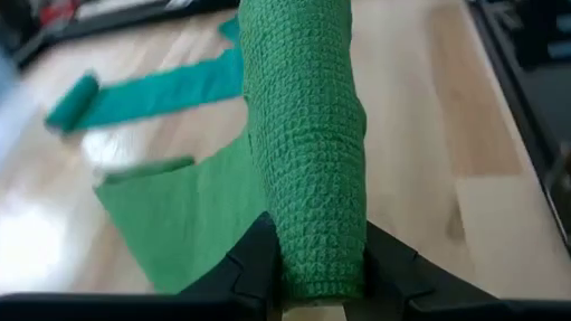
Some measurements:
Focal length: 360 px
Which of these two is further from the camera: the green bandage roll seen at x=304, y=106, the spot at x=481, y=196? the spot at x=481, y=196
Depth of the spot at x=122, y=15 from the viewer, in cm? 66.9 cm
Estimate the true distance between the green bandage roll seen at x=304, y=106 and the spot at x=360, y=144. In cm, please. 1.7 cm
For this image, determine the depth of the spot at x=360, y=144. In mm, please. 94 mm
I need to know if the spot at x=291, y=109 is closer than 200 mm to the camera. yes
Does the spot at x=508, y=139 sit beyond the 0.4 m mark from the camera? no
